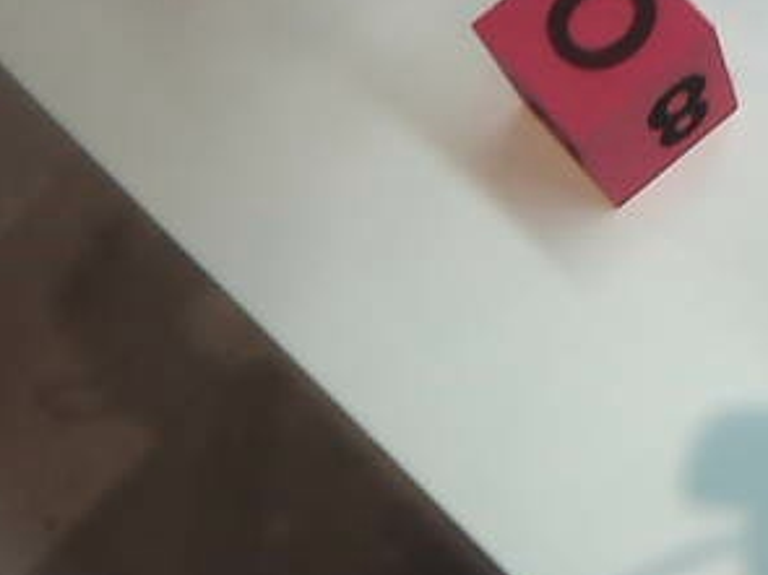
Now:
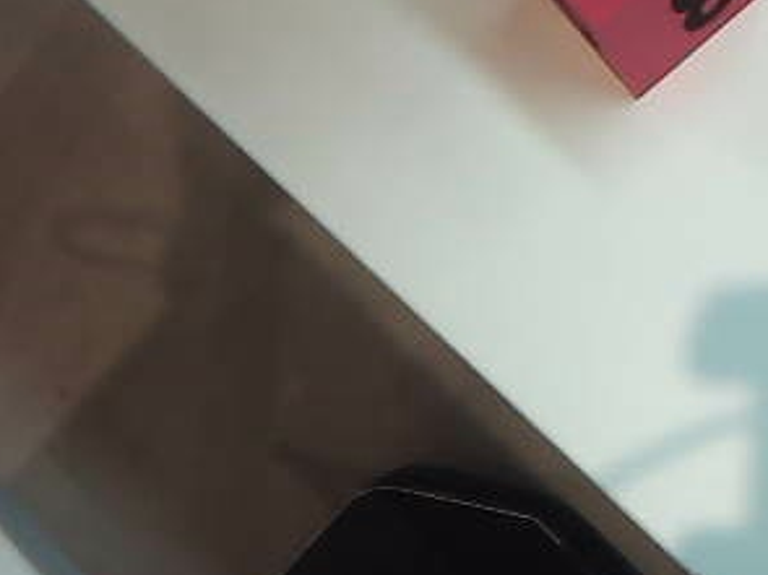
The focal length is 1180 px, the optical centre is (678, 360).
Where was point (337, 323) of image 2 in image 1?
[327, 459]
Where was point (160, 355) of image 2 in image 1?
[149, 487]
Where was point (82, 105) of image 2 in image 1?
[89, 241]
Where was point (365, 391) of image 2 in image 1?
[352, 528]
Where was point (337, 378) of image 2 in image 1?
[324, 514]
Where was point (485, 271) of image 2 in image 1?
[484, 443]
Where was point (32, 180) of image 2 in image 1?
[35, 312]
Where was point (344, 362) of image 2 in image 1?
[333, 498]
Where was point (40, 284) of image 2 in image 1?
[34, 414]
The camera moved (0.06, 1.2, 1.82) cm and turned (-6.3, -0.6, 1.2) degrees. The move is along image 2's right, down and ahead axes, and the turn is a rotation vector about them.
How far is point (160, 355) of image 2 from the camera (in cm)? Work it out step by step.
In image 1: (149, 487)
Lens distortion: small
With the camera's turn undone = (149, 487) rotated by (6.3, 0.6, -1.2) degrees = (168, 367)
Disparity in y = 367 - 355 = 12 px
Pixels from centre = 367 - 360 = 7 px
Depth = (focal length × move down - pixels from centre × move ahead) / disparity = (1180 × 1.2 - 7 × 1.82) / 12 = (1416 - 12.74) / 12 = 1403.26 / 12 = 116.9 cm
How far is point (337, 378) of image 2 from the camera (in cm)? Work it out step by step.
In image 1: (324, 514)
Lens distortion: small
With the camera's turn undone = (324, 514) rotated by (6.3, 0.6, -1.2) degrees = (342, 390)
Disparity in y = 390 - 378 = 12 px
Pixels from centre = 390 - 360 = 30 px
Depth = (focal length × move down - pixels from centre × move ahead) / disparity = (1180 × 1.2 - 30 × 1.82) / 12 = (1416 - 54.6) / 12 = 1361.4 / 12 = 113.5 cm
